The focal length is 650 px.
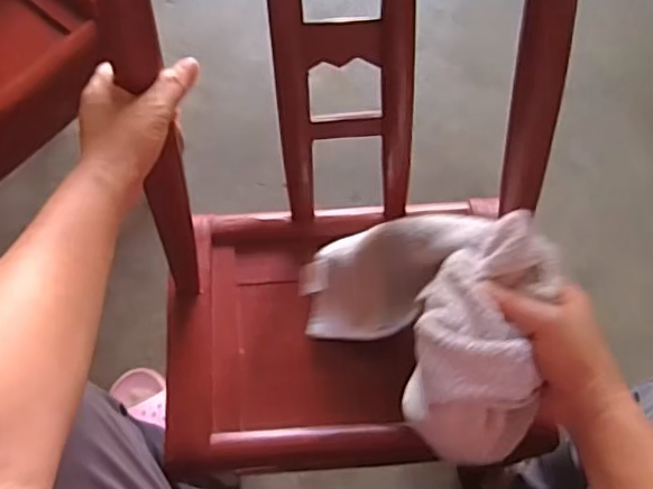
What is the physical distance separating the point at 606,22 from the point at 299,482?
0.887 m

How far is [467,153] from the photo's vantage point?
1.010 m

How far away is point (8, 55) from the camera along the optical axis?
2.686ft

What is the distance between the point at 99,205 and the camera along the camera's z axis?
0.405 m

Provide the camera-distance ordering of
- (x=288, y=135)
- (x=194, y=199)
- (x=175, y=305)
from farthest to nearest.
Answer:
(x=194, y=199), (x=175, y=305), (x=288, y=135)

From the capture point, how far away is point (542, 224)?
1.008 m

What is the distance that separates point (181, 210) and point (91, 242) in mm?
192

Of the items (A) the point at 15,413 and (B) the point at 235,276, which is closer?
(A) the point at 15,413

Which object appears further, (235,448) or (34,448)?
(235,448)

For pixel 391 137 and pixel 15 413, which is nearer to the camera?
pixel 15 413

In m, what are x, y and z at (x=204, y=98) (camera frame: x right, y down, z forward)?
(-0.209, -0.251, 1.113)

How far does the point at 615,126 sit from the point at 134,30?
842mm

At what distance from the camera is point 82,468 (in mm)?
448

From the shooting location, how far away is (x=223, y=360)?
2.084 ft

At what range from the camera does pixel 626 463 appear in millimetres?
409

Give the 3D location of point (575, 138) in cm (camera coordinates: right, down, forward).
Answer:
(39.2, -16.7, 102.4)

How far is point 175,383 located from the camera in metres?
0.613

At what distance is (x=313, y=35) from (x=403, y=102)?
0.336 ft

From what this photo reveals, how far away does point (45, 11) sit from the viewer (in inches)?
31.92

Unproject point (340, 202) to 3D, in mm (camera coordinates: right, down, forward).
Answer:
(23, -69, 1057)

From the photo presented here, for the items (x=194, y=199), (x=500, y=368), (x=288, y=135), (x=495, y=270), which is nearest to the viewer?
(x=500, y=368)

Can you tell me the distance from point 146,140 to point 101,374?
656 mm

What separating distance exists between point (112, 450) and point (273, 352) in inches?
8.05
